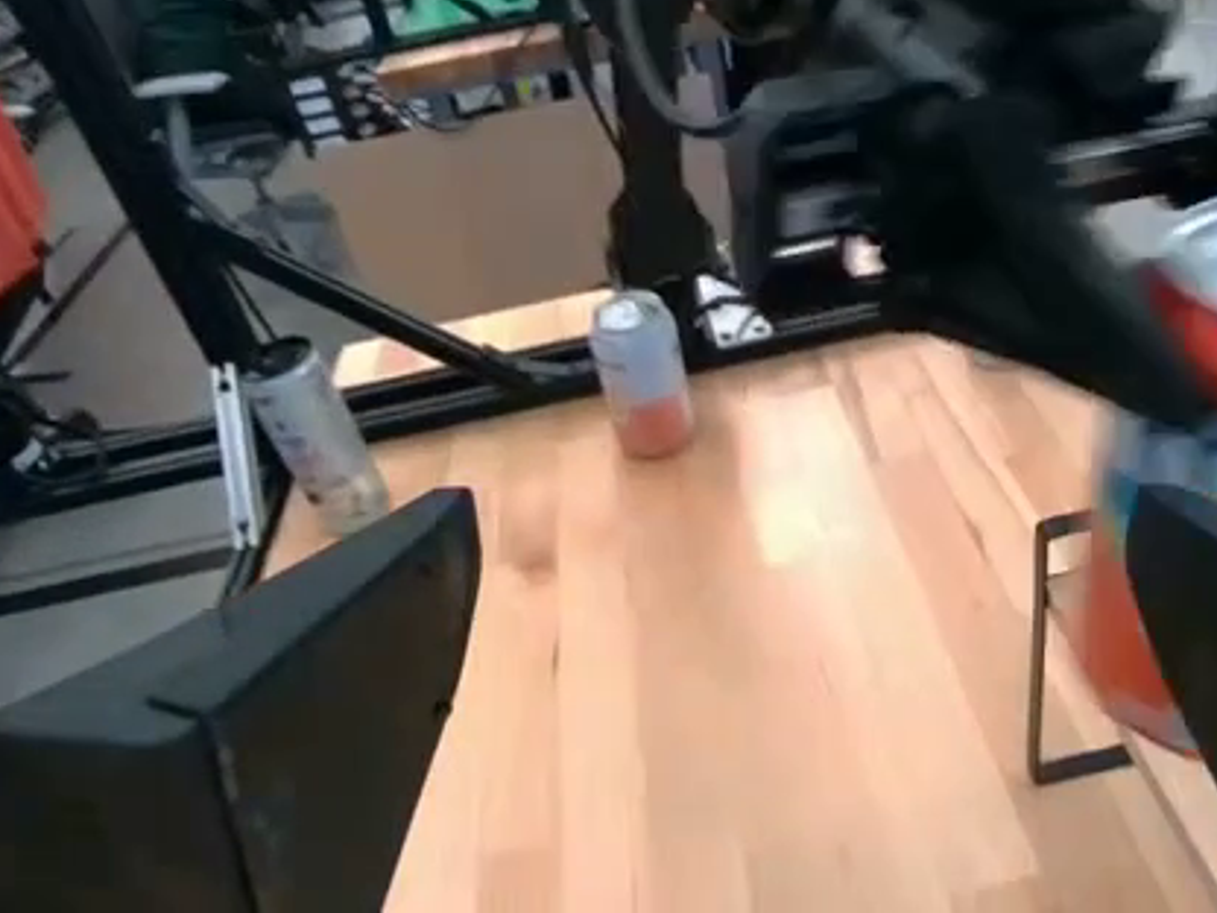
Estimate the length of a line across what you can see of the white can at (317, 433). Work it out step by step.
Actual span: about 5.5 cm
Edge pixels: (281, 455), (349, 416)
Span in pixels = sqrt((349 - 281)^2 + (455 - 416)^2) = 78 px
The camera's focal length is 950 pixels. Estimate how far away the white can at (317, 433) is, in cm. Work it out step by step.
Depth = focal length * actual span / span in pixels = 950 * 5.5 / 78 = 67.0 cm
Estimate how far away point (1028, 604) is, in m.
0.583
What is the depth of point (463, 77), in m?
1.987
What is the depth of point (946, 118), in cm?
19.5
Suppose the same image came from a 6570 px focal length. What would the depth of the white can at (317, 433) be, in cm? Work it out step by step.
Depth = focal length * actual span / span in pixels = 6570 * 5.5 / 78 = 463.3 cm
